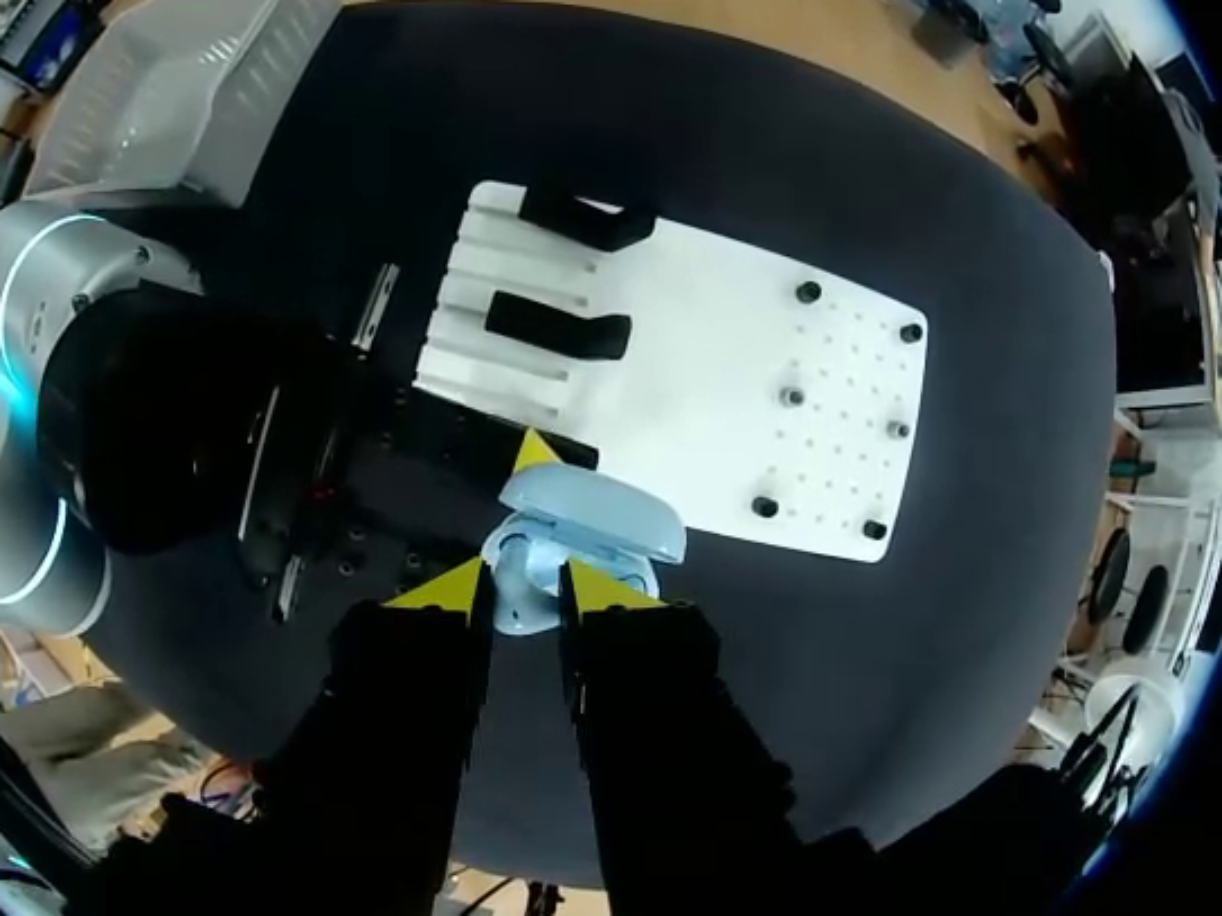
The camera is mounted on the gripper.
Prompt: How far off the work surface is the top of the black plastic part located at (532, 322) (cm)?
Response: approximately 4.2 cm

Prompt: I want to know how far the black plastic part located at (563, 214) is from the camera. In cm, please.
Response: approximately 22.9 cm

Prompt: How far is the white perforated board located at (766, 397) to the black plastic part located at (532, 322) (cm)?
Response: approximately 13.1 cm

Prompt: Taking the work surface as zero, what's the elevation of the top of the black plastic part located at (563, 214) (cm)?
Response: approximately 4.0 cm

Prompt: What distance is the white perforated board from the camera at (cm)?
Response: approximately 23.9 cm

